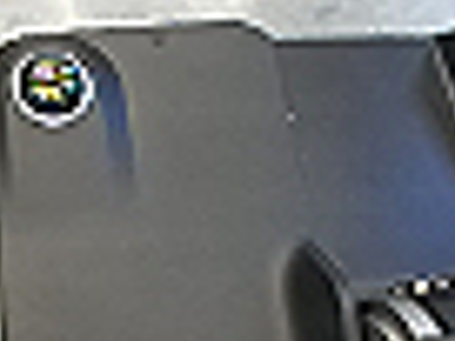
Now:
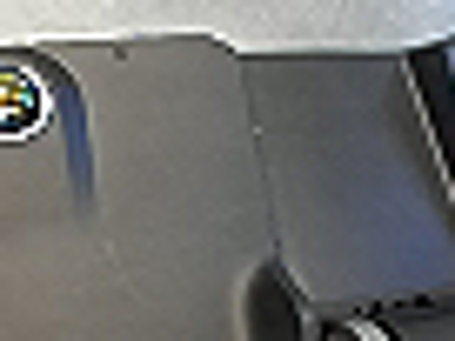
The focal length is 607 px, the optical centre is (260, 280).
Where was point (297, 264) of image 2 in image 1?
[332, 245]
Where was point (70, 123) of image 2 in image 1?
[110, 109]
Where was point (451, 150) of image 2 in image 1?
out of view
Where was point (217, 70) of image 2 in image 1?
[252, 56]
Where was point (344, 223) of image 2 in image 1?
[378, 207]
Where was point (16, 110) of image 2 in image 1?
[59, 96]
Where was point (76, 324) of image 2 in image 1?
[120, 304]
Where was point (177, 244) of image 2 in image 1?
[216, 226]
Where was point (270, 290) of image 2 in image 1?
[309, 271]
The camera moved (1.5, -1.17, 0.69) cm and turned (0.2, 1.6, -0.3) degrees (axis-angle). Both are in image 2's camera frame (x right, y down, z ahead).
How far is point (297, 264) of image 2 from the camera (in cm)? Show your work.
Same point in image 1: (332, 245)
Lens distortion: small
With the camera's turn undone = (332, 245) rotated by (-0.2, -1.6, 0.3) degrees = (315, 248)
Parallax in x = 315 - 297 = 18 px
Pixels from centre = 315 - 260 = 55 px
Depth = (focal length × move right - pixels from centre × move ahead) / parallax = (607 × 1.5 - 55 × 0.69) / 18 = (910.5 - 37.95) / 18 = 872.55 / 18 = 48.5 cm
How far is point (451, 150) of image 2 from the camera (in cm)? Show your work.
Same point in image 1: out of view, so can't triangulate
Depth by eye ≈ 54.3 cm
